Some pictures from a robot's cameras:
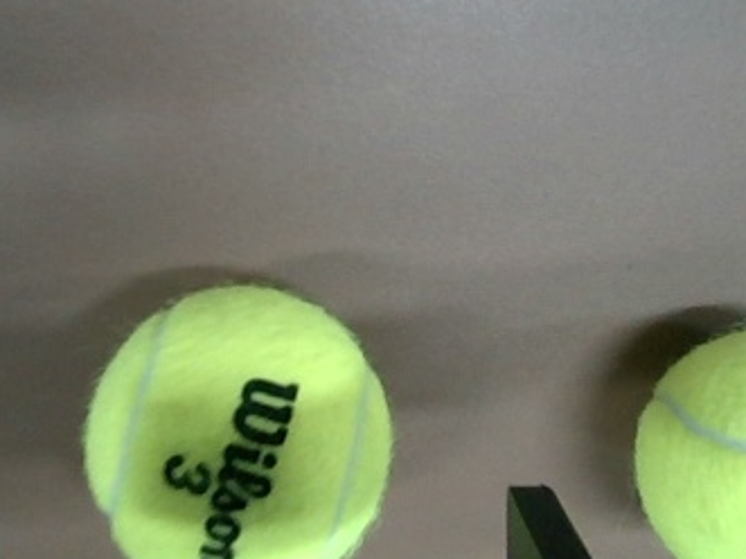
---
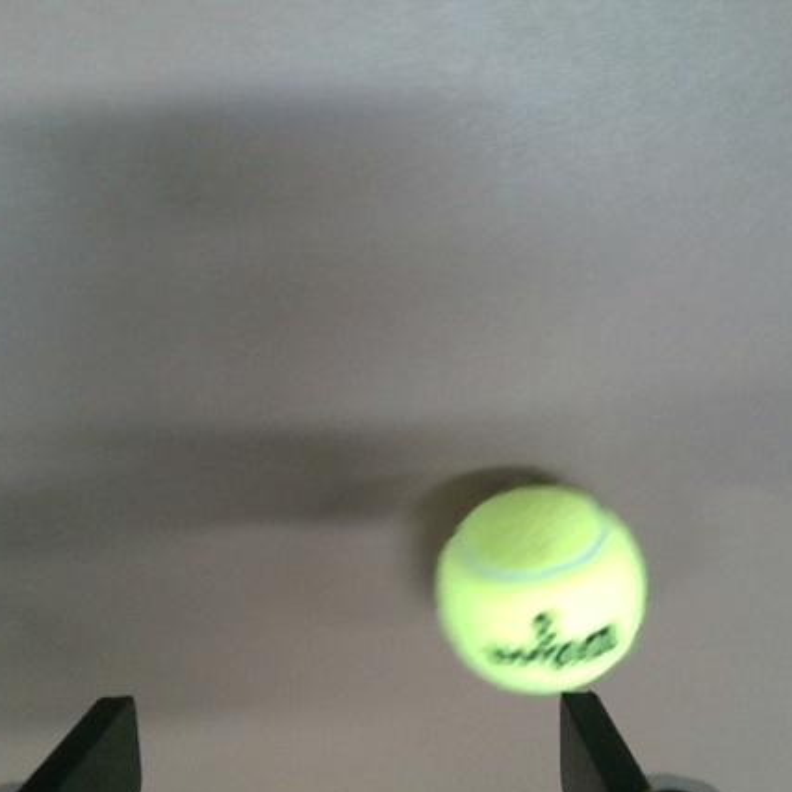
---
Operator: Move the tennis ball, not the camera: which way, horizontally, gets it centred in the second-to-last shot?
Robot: right
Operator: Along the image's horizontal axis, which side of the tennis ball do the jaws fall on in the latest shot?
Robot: left
